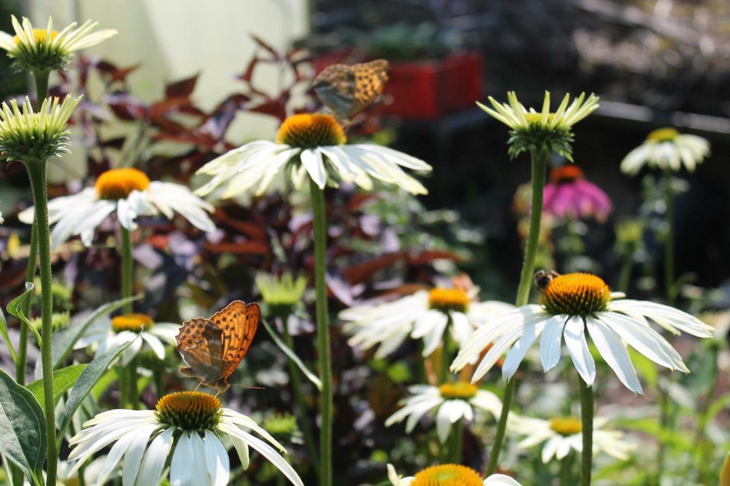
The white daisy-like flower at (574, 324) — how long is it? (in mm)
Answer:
109 millimeters
